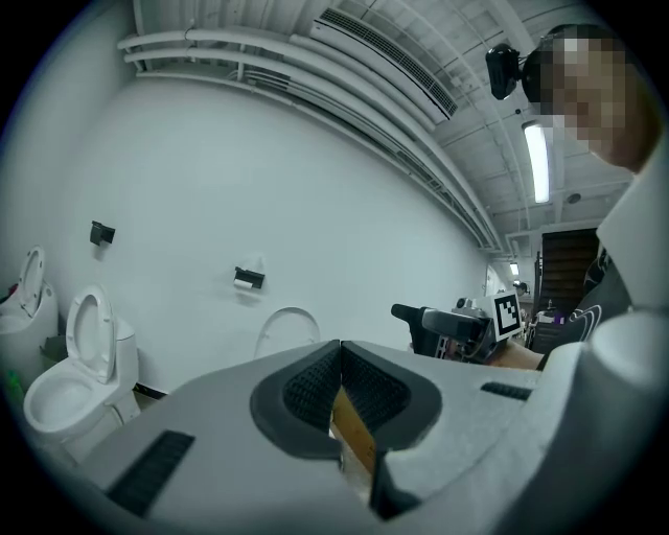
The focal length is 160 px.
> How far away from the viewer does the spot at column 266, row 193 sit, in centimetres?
about 95.7cm
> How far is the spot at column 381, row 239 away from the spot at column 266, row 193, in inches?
about 39.3in
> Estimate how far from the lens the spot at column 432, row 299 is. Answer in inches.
about 67.5in
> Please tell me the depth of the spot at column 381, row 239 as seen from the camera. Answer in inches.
about 54.0in
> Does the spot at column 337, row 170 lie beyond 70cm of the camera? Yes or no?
yes
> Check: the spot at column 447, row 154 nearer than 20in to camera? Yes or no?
no
